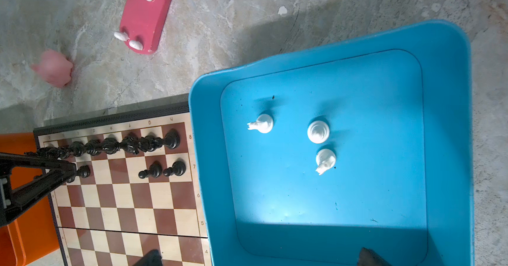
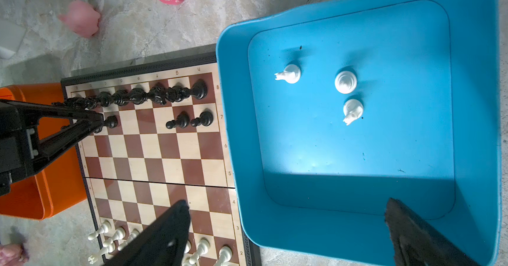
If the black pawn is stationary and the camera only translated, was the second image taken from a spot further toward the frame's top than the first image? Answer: No
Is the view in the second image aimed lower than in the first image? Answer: Yes
